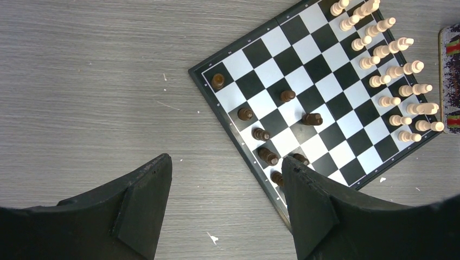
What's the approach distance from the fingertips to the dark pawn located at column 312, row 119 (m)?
Looks like 0.126m.
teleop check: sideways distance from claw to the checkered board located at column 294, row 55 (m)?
Looks like 0.093m to the right.
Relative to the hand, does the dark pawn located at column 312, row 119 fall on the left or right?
Right, no doubt.
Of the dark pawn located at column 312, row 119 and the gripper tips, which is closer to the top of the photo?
The dark pawn located at column 312, row 119 is closer to the top edge than the gripper tips.
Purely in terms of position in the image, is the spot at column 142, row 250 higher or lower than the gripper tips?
The spot at column 142, row 250 is lower in the image.
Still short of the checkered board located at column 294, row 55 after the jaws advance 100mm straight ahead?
yes
